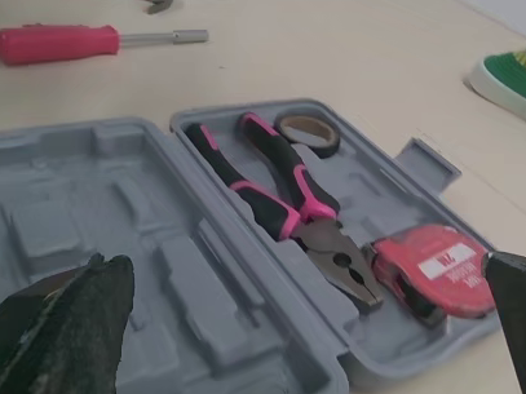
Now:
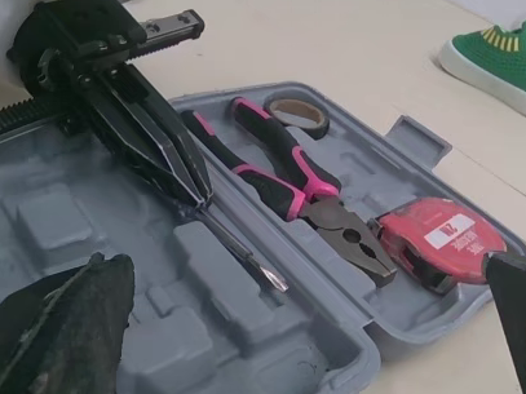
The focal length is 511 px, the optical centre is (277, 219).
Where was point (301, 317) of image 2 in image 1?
[277, 340]
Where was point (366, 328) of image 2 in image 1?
[340, 358]
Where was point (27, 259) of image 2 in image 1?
[17, 264]
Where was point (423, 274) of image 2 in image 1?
[414, 304]
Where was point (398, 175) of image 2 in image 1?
[403, 199]
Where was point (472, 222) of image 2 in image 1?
[472, 253]
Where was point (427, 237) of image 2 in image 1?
[421, 266]
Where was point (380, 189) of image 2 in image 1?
[381, 212]
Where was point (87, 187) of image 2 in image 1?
[85, 197]
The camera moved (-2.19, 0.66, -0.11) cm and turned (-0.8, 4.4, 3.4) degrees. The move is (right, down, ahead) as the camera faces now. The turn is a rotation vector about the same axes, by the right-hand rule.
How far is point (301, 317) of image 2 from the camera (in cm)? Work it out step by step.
Same point in image 1: (277, 340)
Lens distortion: small
With the camera's turn undone = (277, 340) rotated by (0.8, -4.4, -3.4) degrees = (245, 334)
Shift in x = 245 - 301 = -56 px
Pixels from centre = 245 - 277 = -32 px
Depth = (focal length × move right - pixels from centre × move ahead) / shift = (511 × (-2.19) - (-32) × (-0.11)) / (-56) = (-1119.09 - 3.52) / (-56) = -1122.61 / (-56) = 20.0 cm
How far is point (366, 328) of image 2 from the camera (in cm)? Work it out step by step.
Same point in image 1: (340, 358)
Lens distortion: small
With the camera's turn undone = (340, 358) rotated by (0.8, -4.4, -3.4) degrees = (308, 347)
Shift in x = 308 - 366 = -58 px
Pixels from centre = 308 - 277 = 31 px
Depth = (focal length × move right - pixels from centre × move ahead) / shift = (511 × (-2.19) - 31 × (-0.11)) / (-58) = (-1119.09 - (-3.41)) / (-58) = -1115.68 / (-58) = 19.2 cm
